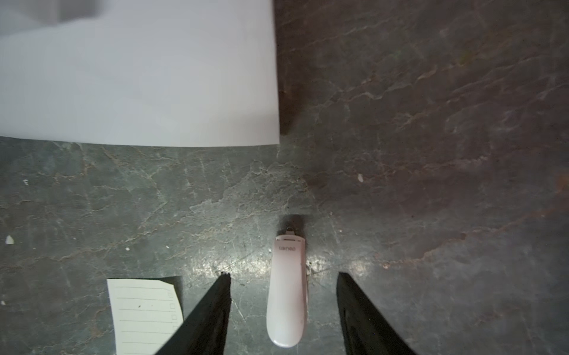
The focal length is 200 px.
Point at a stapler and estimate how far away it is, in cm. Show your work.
Location: (288, 292)
Opposite edges: (269, 286), (307, 289)
Size in pixels = sqrt((307 - 269)^2 + (289 - 286)^2) = 38 px
True size ≈ 2.5 cm
Distance = focal length * true size / size in pixels = 200 * 2.5 / 38 = 13.2 cm
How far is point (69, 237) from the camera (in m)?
0.18
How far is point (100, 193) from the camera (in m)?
0.17
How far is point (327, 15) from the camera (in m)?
0.14
